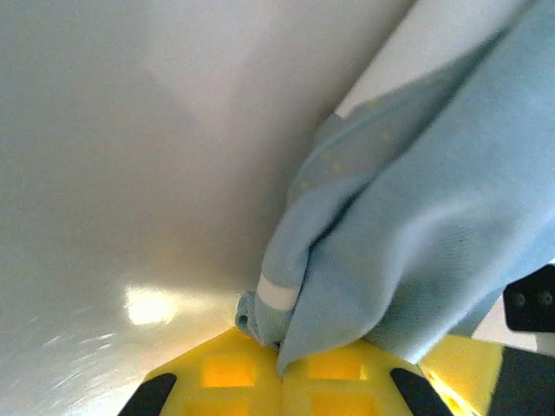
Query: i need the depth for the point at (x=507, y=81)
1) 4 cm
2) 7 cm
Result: 2)
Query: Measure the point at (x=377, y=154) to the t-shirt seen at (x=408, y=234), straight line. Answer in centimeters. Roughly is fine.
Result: 2 cm
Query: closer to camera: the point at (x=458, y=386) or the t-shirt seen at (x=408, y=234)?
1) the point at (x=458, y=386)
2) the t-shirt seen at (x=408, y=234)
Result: 2)
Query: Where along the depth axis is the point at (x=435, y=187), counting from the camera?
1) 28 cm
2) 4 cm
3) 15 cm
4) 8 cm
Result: 4)
